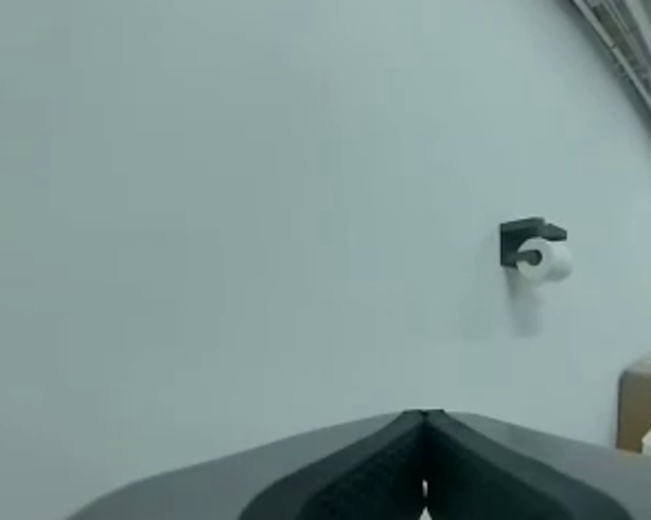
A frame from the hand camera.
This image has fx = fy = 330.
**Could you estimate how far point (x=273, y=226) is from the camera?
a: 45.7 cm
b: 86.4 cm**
a

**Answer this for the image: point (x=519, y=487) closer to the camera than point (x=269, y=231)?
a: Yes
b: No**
a

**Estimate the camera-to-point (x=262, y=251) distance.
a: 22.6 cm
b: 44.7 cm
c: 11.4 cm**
b

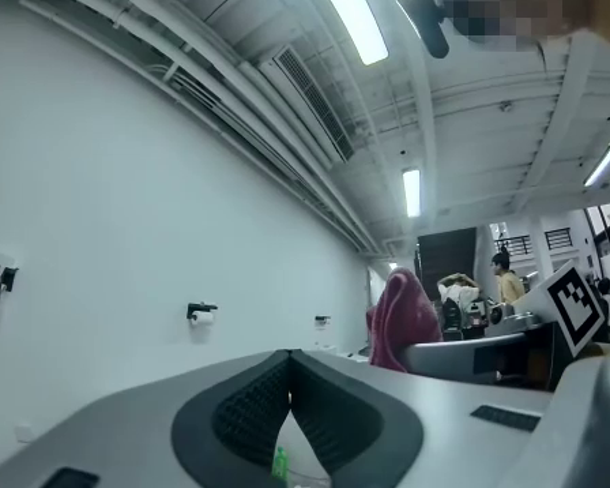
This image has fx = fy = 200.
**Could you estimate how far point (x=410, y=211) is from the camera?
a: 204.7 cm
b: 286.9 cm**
b

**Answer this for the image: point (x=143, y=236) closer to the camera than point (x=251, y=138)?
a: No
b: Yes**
b

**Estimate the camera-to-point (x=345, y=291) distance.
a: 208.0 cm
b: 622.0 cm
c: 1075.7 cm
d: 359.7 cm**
d

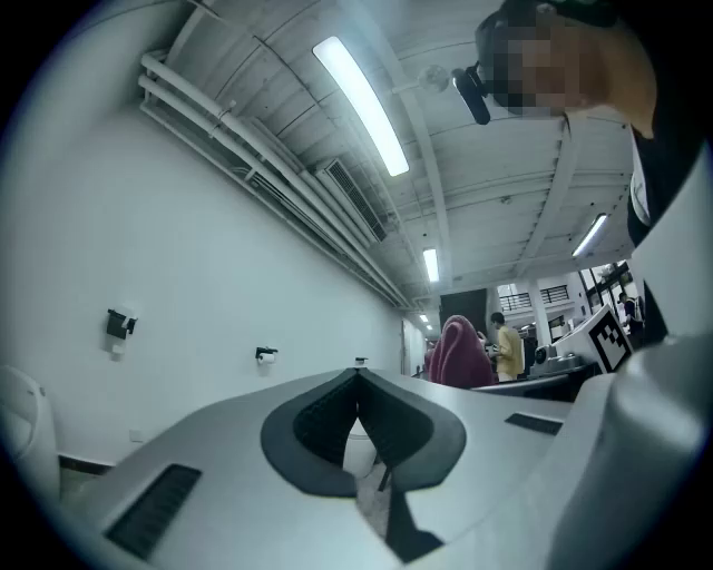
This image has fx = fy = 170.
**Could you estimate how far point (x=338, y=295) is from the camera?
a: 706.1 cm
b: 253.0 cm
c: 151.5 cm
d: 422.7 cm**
b

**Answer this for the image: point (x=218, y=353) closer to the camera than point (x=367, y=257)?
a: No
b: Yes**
b

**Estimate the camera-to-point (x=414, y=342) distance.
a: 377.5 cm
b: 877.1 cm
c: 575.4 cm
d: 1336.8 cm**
c

